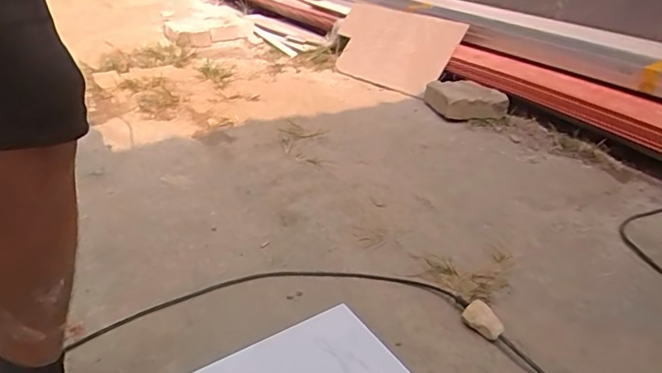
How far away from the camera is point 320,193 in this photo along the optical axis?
1.154 meters

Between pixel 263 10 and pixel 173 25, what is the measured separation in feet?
1.722

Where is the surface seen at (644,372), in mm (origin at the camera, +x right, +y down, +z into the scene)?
(478, 284, 768)

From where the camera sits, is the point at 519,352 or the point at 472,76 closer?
the point at 519,352

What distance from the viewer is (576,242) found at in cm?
118.1

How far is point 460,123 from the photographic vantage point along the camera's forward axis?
1.607m

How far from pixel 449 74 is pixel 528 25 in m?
0.297

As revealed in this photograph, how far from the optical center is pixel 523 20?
1.652 metres

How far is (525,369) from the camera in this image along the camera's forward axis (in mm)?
779

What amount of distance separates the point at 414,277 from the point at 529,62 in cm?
97.3

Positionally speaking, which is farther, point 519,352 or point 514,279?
point 514,279

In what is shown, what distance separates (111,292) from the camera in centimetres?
86.8

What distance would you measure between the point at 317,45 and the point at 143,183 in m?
1.264

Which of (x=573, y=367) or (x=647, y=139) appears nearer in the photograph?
(x=573, y=367)

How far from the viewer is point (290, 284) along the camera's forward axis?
923mm

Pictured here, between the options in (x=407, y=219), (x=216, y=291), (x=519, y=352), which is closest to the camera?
(x=519, y=352)

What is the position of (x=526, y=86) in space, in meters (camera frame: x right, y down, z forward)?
(0.567, -0.291, 1.463)

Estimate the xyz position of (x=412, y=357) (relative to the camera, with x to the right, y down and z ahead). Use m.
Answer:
(0.125, 0.264, 0.779)

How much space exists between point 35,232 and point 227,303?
44.2 cm

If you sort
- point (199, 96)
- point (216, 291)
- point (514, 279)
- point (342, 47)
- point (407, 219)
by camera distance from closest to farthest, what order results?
point (216, 291) < point (514, 279) < point (407, 219) < point (199, 96) < point (342, 47)

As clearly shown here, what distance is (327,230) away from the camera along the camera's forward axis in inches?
41.11

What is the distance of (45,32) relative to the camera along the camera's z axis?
40.0cm

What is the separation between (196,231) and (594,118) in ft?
3.465
